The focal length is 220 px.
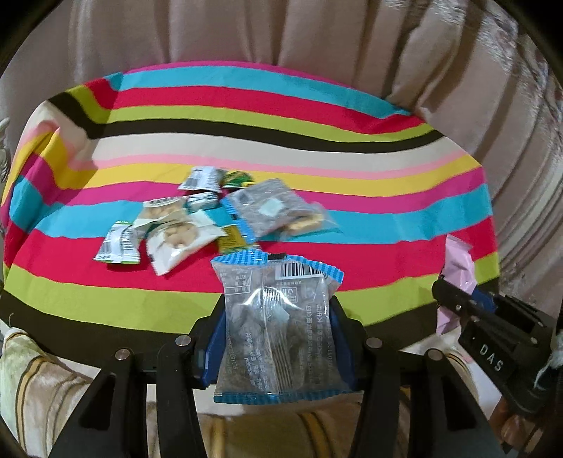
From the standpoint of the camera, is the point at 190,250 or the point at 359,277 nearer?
the point at 190,250

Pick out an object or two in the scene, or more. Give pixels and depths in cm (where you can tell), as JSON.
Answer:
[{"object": "pink packet", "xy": [457, 268], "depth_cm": 13.7}, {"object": "striped cushion", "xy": [32, 381]}, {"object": "striped table", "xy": [282, 141], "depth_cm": 40.8}]

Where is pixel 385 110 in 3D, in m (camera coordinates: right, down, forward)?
(0.296, -0.368, 0.474)

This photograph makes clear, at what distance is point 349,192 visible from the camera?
14.18 inches

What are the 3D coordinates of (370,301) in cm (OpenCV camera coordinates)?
(10.5, 6.8, 22.9)

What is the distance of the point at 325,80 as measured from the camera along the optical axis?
43.4 cm

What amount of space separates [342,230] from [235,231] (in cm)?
14.7

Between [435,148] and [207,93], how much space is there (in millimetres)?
542

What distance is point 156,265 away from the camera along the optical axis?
0.201 metres

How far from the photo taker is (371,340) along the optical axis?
75 mm

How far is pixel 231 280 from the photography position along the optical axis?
0.358ft

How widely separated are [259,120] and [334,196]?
0.234 metres

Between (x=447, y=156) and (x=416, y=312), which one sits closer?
(x=416, y=312)

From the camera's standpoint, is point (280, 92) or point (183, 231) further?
point (280, 92)

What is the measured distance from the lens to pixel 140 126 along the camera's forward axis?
328 millimetres

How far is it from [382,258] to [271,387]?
0.795 ft

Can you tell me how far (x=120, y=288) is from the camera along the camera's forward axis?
0.590 ft

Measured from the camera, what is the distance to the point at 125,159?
0.968 feet
